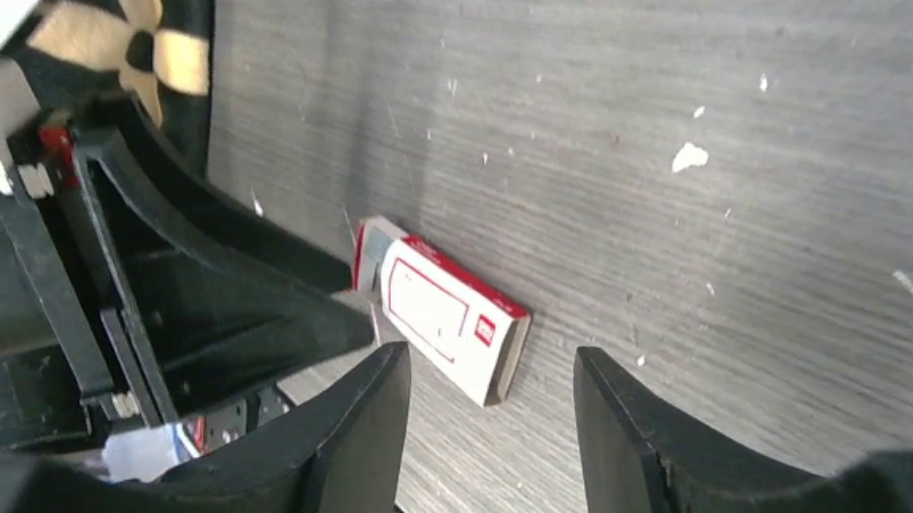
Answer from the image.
Determine how far the end effector tips are from the box near (461,321). Report lengths in mm. Answer in JSON.
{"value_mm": 85}

